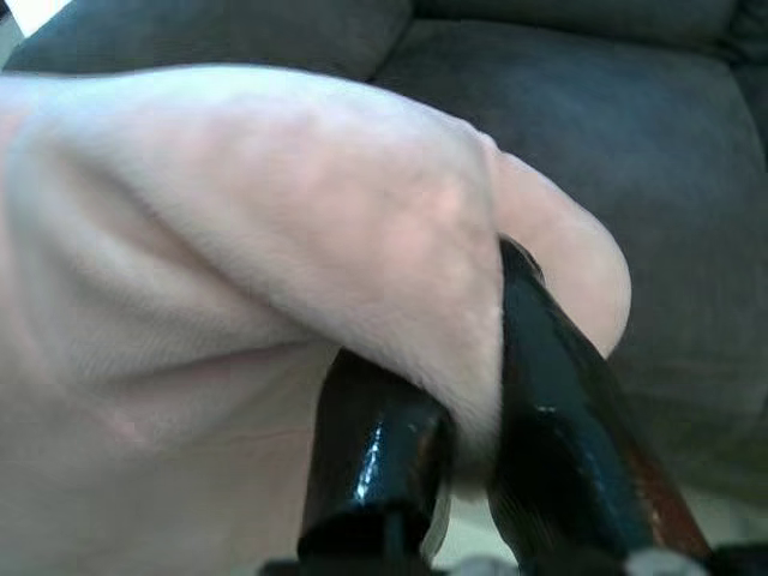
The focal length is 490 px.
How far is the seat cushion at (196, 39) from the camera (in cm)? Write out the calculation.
Physical size ≈ 45.0 cm
Edges: (29, 39), (395, 39)
Size in pixels = 395 − 29 = 366 px
Distance from the camera = focal length × physical size ÷ size in pixels = 490 × 45.0 ÷ 366 = 60.2 cm
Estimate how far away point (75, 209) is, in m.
0.07
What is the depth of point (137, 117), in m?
0.07
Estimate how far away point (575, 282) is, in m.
0.10
